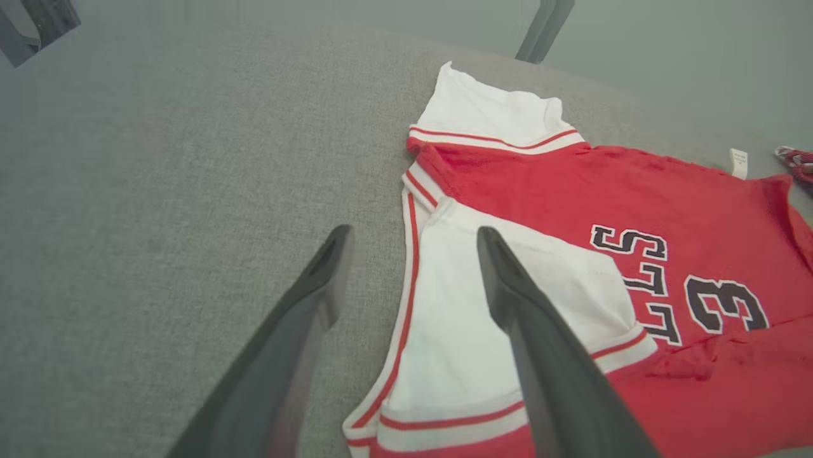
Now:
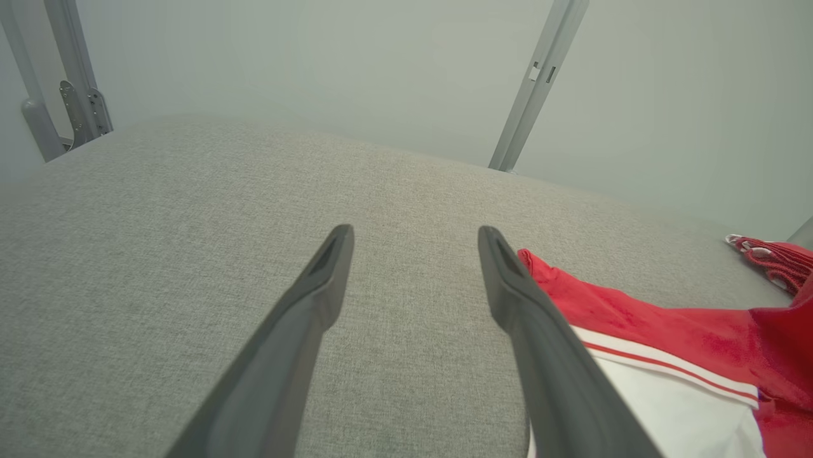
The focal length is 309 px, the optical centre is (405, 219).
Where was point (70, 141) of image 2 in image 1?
[36, 41]
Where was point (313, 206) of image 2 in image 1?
[334, 115]
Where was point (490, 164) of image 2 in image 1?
[519, 53]
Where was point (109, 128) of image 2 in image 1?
[76, 21]
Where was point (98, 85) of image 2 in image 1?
out of view
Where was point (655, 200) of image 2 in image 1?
[694, 101]
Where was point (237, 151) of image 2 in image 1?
[232, 44]
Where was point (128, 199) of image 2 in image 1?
[116, 113]
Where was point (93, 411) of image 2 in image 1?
[139, 361]
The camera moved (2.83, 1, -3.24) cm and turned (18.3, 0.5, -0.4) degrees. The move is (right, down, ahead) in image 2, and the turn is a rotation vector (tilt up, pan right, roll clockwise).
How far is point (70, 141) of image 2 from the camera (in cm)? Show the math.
In image 1: (36, 41)
Lens distortion: too large to triangulate
Depth by eye ≈ 73.6 cm
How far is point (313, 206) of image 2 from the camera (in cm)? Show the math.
In image 1: (334, 115)
Lens distortion: small
Without the rotation = (334, 115) rotated by (-18.3, -0.5, 0.4) degrees = (335, 217)
Parallax in x = 335 - 313 = 22 px
Pixels from centre = 335 - 405 = -70 px
Depth = (focal length * move right - pixels from centre * move ahead) / parallax = (309 * 2.83 - (-70) * (-3.24)) / 22 = (874.47 - 226.8) / 22 = 647.67 / 22 = 29.4 cm
